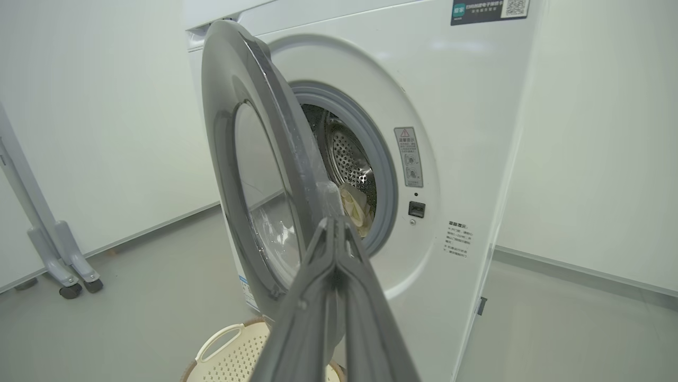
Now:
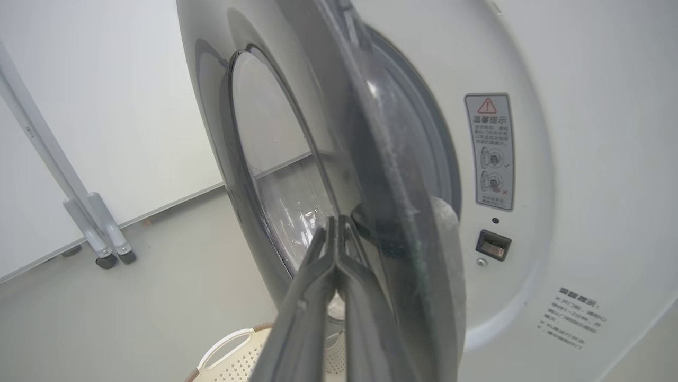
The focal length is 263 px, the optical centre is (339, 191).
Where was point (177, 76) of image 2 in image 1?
[157, 113]
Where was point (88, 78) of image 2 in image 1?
[72, 111]
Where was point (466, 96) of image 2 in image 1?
[394, 129]
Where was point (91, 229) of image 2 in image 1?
[54, 260]
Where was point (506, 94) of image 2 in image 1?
[412, 127]
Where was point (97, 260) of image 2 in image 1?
[61, 289]
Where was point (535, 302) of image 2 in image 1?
[439, 234]
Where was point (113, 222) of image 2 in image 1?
[78, 252]
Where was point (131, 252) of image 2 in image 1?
[99, 280]
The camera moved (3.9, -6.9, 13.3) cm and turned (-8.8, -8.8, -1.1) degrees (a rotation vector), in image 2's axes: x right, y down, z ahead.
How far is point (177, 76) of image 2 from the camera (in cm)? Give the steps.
Match in image 1: (157, 113)
Lens distortion: small
Corrected for the turn = (157, 113) rotated by (8.8, 8.8, 1.1) degrees = (205, 73)
Parallax in x = 205 - 177 = 28 px
Pixels from centre = 205 - 339 = -134 px
Depth = (focal length * move right - pixels from centre * move ahead) / parallax = (263 * 3.9 - (-134) * 13.3) / 28 = (1025.7 - (-1782.2)) / 28 = 2807.9 / 28 = 100.3 cm
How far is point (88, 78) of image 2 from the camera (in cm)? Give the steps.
Match in image 1: (72, 111)
Lens distortion: too large to triangulate
Depth by eye ≈ 85.2 cm
